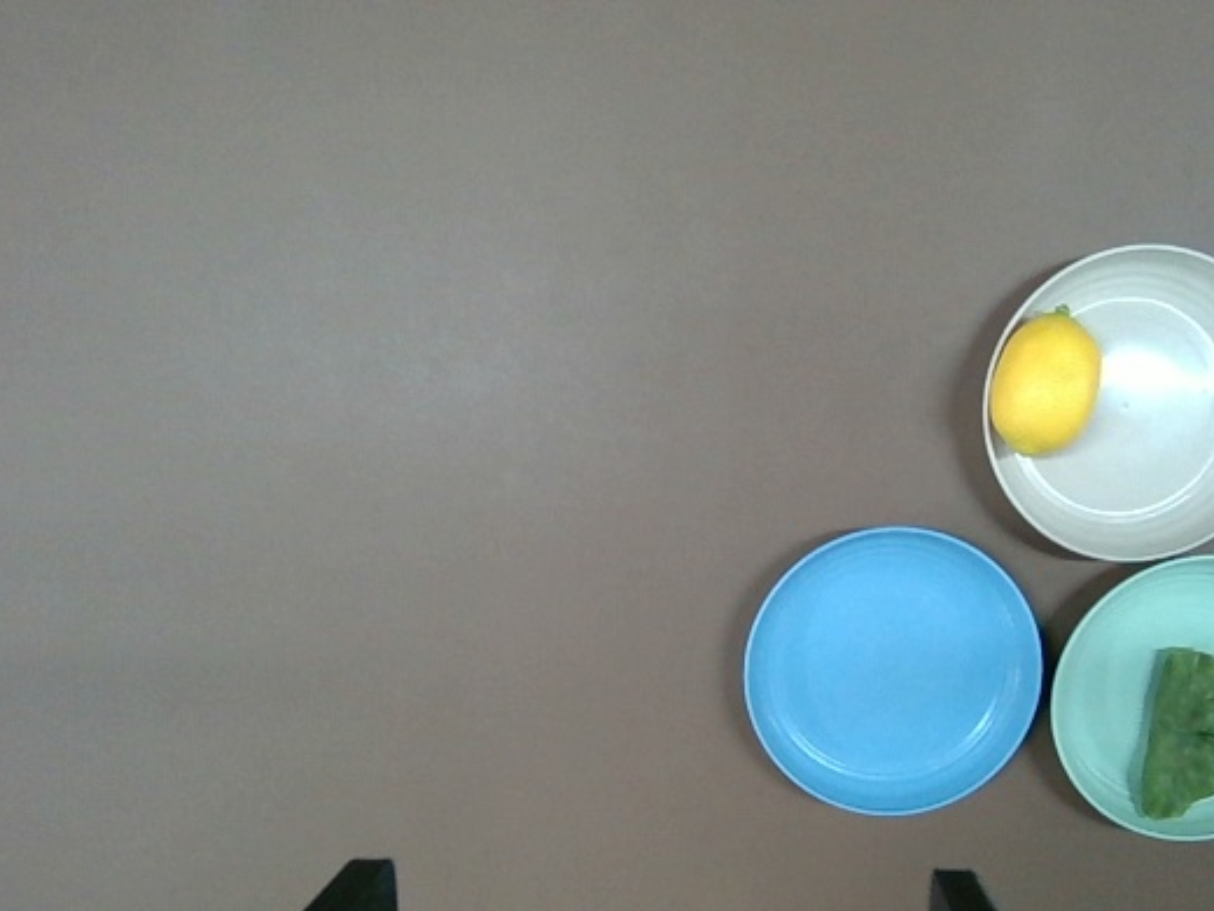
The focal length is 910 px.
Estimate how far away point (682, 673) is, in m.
0.632
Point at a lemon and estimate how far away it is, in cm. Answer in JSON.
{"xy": [1044, 391], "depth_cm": 53.6}
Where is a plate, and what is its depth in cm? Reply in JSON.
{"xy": [892, 652], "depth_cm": 62.1}
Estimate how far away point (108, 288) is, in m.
0.598
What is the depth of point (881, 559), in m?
0.609
